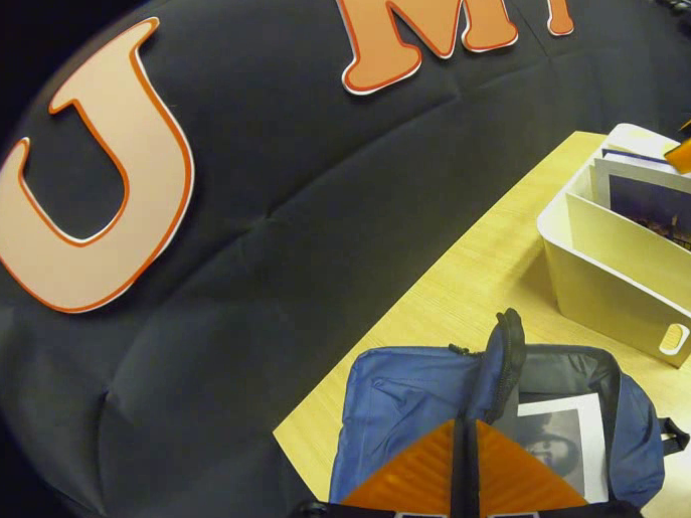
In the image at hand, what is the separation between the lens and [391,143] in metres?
0.41

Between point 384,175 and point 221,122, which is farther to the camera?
point 384,175

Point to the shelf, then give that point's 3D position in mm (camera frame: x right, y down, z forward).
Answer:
(627,280), at (283, 17, 235)

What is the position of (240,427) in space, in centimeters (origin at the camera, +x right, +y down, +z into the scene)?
(-20.6, 30.7, 46.6)

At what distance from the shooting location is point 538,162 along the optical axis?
2.210 feet

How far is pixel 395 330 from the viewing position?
1.823 ft

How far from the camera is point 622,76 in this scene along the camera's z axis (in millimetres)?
582

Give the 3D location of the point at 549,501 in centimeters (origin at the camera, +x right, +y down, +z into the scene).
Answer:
(5.0, 7.8, 5.2)

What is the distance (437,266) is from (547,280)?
0.712 ft

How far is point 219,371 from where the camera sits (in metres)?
0.41

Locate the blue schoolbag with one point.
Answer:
[399,401]

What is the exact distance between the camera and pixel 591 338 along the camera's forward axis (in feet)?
1.14

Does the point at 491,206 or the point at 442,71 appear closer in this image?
the point at 442,71

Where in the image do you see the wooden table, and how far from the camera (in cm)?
(456, 280), 56.2 cm

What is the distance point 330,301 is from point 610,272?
38.4cm

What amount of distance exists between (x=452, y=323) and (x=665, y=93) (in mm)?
1180

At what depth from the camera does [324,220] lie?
41.4 cm

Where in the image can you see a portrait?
(564, 433)

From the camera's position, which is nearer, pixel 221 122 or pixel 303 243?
pixel 221 122

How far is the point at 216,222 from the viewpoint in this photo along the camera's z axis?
327mm

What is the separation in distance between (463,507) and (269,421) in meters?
0.55
